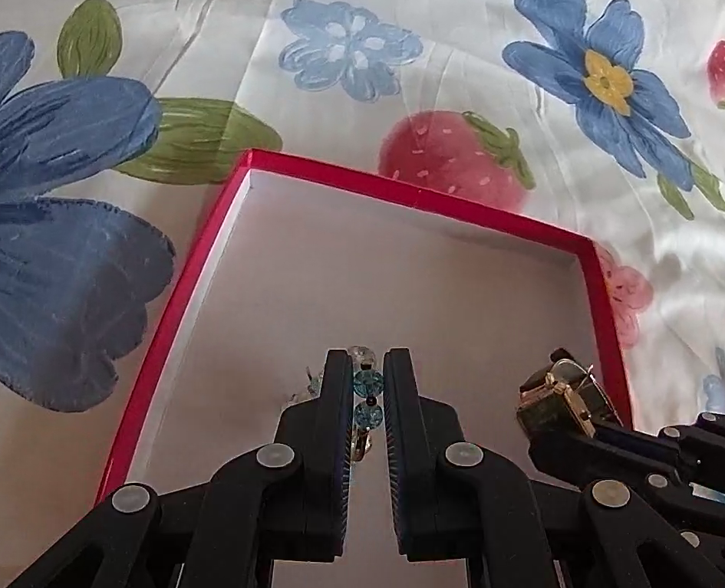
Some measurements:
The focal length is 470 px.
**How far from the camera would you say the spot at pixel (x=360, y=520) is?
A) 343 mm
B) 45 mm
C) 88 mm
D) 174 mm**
D

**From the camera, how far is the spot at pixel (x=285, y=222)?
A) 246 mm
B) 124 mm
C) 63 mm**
A

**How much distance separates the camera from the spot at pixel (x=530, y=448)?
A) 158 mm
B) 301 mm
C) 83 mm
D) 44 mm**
A

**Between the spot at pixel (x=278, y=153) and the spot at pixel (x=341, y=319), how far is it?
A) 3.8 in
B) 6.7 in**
A

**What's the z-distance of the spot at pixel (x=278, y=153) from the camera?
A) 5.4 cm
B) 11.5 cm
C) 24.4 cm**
C

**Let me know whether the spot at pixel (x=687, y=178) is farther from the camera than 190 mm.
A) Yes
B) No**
A

